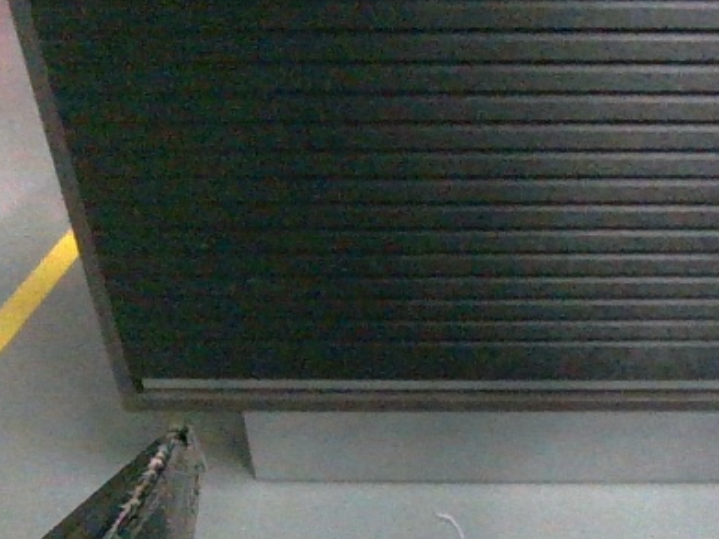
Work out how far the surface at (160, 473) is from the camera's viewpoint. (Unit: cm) Its depth is about 9.0 cm.
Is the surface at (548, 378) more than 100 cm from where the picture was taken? no
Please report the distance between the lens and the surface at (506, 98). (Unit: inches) Depth: 21.1 in.
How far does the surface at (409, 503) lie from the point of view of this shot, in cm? It's 77.0 cm away.
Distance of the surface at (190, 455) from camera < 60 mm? no
